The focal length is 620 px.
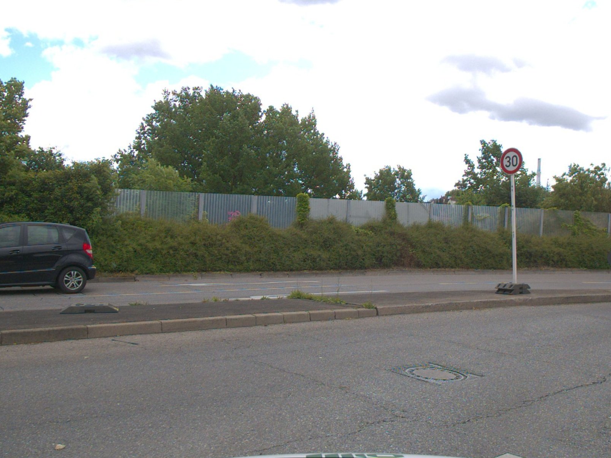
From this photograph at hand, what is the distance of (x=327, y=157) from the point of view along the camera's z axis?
143ft

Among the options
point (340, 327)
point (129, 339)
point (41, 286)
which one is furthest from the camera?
point (41, 286)

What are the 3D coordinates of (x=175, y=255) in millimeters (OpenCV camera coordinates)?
(-4010, 767, 19198)

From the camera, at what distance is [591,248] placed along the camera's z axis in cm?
2713

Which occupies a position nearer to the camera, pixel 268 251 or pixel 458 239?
pixel 268 251

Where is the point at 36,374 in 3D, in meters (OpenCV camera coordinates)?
(-2.72, 1.41, 6.33)

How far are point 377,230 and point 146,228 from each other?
8930mm

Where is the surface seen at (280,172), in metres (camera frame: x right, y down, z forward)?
(-1.67, -3.66, 42.06)

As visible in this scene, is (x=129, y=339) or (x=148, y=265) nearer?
(x=129, y=339)

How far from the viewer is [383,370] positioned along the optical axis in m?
6.81

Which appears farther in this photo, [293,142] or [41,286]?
[293,142]

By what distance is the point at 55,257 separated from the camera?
14.3 meters

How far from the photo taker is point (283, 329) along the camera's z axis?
9264 mm

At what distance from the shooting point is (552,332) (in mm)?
9548

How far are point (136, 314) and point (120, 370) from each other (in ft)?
10.2

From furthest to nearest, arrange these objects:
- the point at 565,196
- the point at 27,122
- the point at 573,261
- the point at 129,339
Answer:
the point at 565,196
the point at 573,261
the point at 27,122
the point at 129,339

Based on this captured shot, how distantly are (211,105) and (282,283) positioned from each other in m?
31.7

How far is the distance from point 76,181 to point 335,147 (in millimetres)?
28155

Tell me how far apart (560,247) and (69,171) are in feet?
65.9

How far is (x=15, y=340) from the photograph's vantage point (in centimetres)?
751

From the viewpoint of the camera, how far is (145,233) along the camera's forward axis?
19.5 meters

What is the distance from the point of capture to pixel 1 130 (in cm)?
1798

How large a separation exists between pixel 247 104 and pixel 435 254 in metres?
25.3
